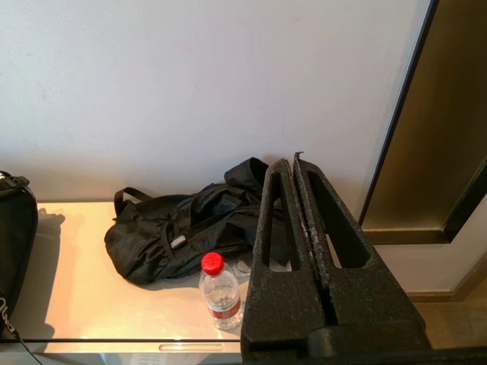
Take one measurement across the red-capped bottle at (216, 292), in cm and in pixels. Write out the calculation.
Actual span ≈ 5.6 cm
Endpoints: (204, 297), (239, 284)
Span in pixels = √((239 − 204)² + (297 − 284)²) = 37 px
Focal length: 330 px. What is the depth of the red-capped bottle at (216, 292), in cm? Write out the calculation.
Distance from the camera = focal length × actual span ÷ span in pixels = 330 × 5.6 ÷ 37 = 49.9 cm
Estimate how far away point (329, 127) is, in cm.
65.4
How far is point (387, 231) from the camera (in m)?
0.94
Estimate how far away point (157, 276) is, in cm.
63.1
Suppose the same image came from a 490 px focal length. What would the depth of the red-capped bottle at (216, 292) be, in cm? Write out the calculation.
Distance from the camera = focal length × actual span ÷ span in pixels = 490 × 5.6 ÷ 37 = 74.2 cm
